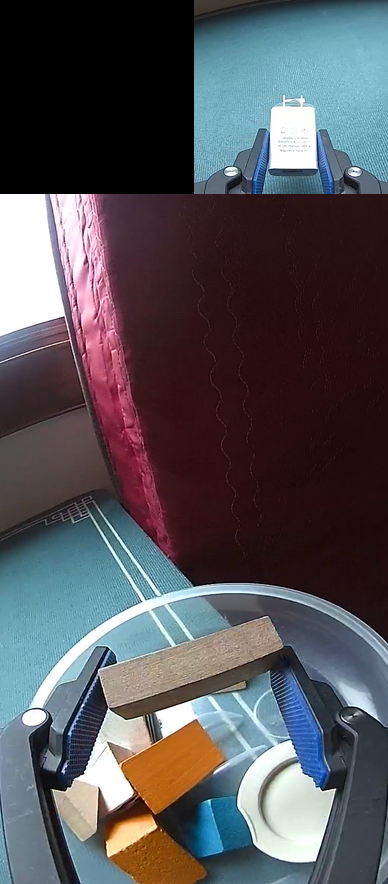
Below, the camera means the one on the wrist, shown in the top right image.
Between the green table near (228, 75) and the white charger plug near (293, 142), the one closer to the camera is the white charger plug.
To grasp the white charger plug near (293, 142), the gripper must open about 2.8 centimeters.
